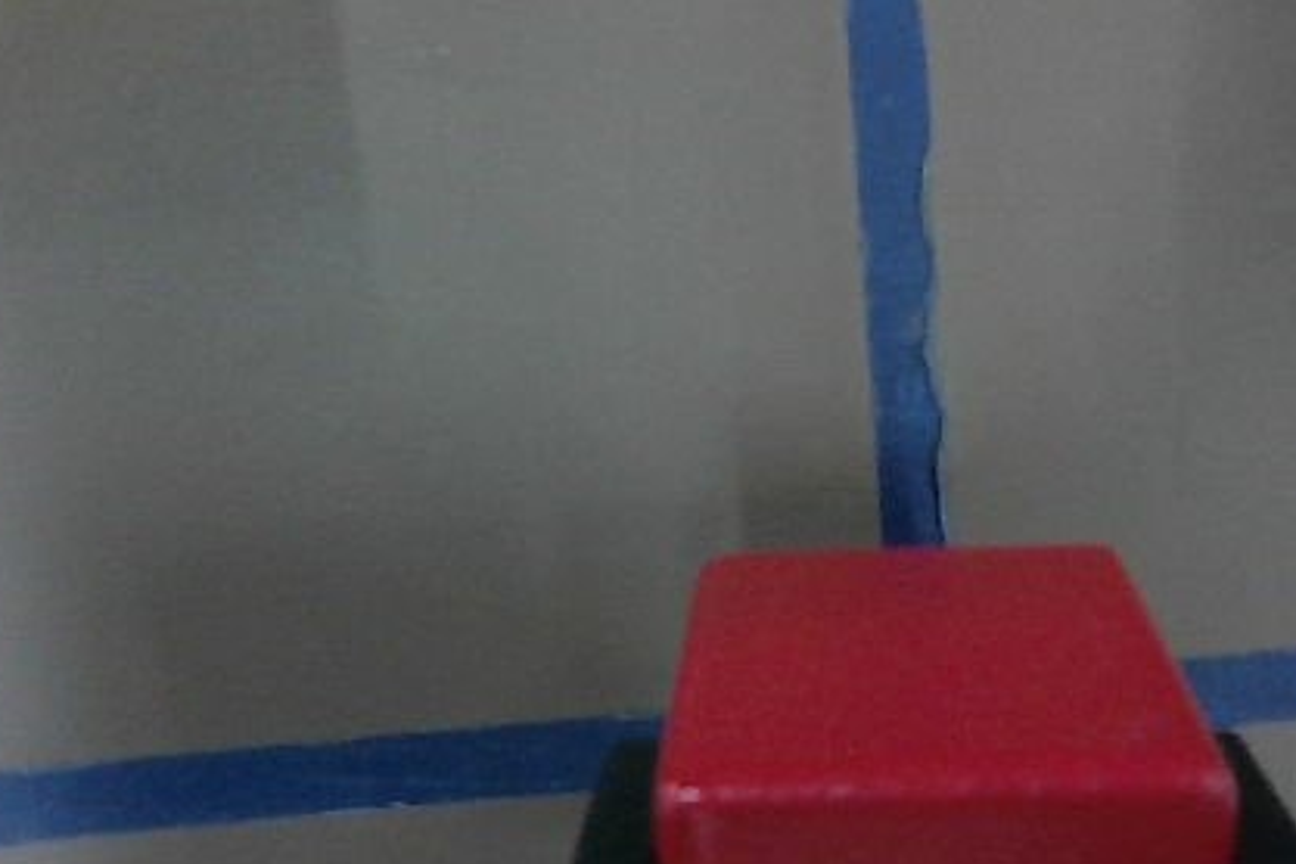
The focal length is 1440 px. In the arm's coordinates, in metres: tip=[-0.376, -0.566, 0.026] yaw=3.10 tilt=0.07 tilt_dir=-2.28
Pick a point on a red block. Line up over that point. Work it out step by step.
Red block: at (946, 803)
Where the gripper would land: (919, 814)
Gap right in the image: about -0.002 m
Gap up in the image: about 0.018 m
Image right, in the arm's axes = (cos(yaw), sin(yaw)) = (cos(3.10), sin(3.10)) = (-0.999, 0.042)
Image up, in the arm's axes = (-sin(yaw), cos(yaw)) = (-0.042, -0.999)
Move = gap right * image right + gap up * image up = -0.002 * (-0.999, 0.042) + 0.018 * (-0.042, -0.999) = (0.001, -0.018) m
Target = tip + move = (-0.376, -0.566) + (0.001, -0.018) = (-0.375, -0.584) m
Distance to move = sqrt(0.001^2 + (-0.018)^2) = 0.018 m
Lined up already (within 0.02 m)? 0.018 < 0.02, so yes
